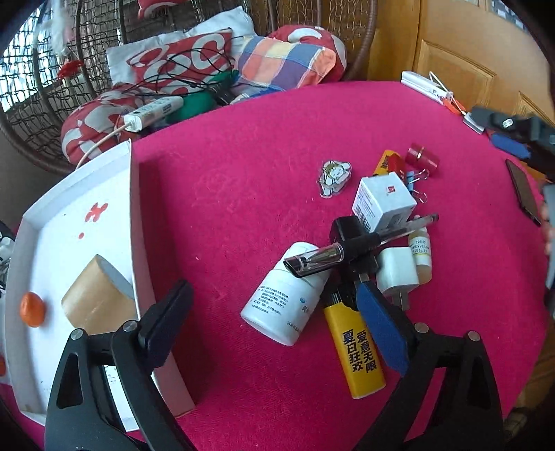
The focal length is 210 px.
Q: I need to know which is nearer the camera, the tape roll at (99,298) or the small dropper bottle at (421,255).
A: tape roll
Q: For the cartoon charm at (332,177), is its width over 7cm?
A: no
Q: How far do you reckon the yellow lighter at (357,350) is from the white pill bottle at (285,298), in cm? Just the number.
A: 5.8
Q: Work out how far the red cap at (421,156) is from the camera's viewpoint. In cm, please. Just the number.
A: 19.2
